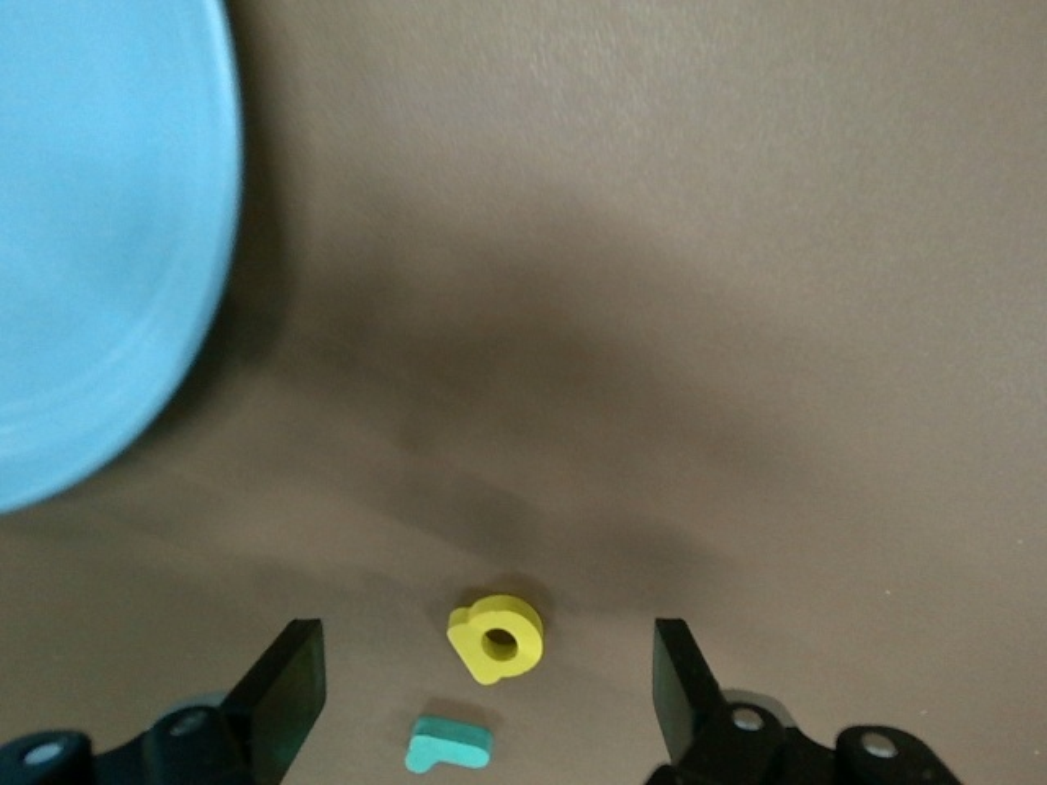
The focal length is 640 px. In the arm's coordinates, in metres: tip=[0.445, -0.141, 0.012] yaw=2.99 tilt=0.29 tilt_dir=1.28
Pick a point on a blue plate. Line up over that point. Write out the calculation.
Blue plate: at (97, 247)
Spot straight below the gripper: (495, 591)
Gap right in the image ≈ -0.091 m
Gap up in the image ≈ 0.098 m
Image right, in the arm's axes = (cos(yaw), sin(yaw)) = (cos(2.99), sin(2.99)) = (-0.989, 0.151)
Image up, in the arm's axes = (-sin(yaw), cos(yaw)) = (-0.151, -0.989)
Move = gap right × image right + gap up × image up = -0.091 × (-0.989, 0.151) + 0.098 × (-0.151, -0.989) = (0.075, -0.111) m
Goal = tip + move = (0.445, -0.141) + (0.075, -0.111) = (0.520, -0.252) m
Distance to move = √(0.075² + (-0.111)²) = 0.134 m
Already lined up (within 0.02 m)? 0.134 ≥ 0.02, so no
